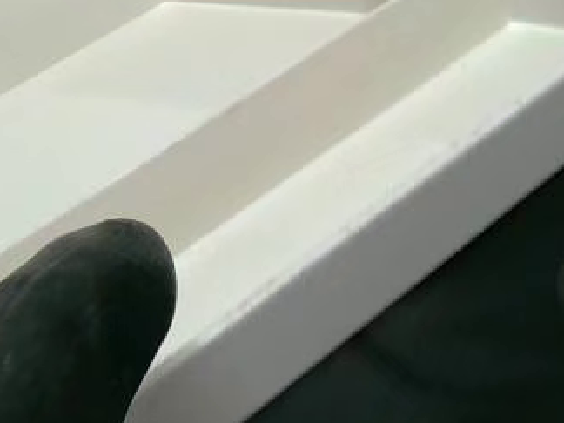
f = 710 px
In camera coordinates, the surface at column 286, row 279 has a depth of 12.8 centimetres.
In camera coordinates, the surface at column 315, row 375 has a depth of 15.2 centimetres.
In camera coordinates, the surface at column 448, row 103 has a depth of 18.6 centimetres.
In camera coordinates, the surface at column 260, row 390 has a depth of 14.1 centimetres.
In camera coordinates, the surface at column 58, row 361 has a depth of 6.8 centimetres.
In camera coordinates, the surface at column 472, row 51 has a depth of 19.5 centimetres.
